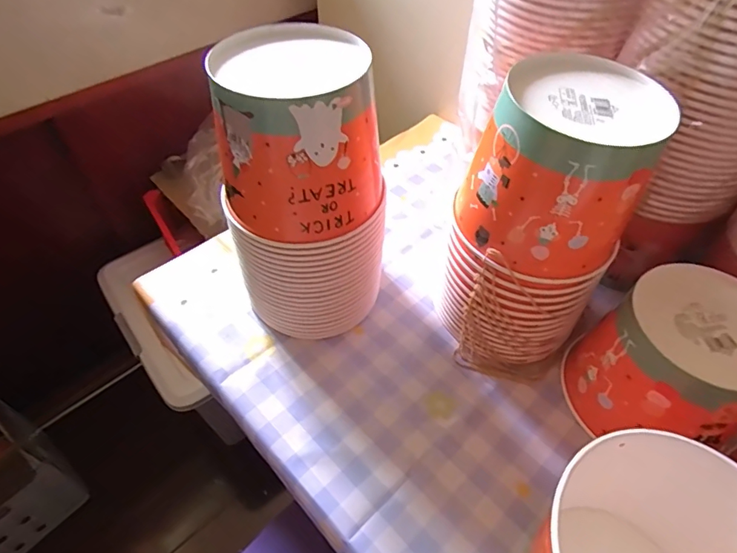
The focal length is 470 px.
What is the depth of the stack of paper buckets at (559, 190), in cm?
46.2
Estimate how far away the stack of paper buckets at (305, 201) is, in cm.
48.1
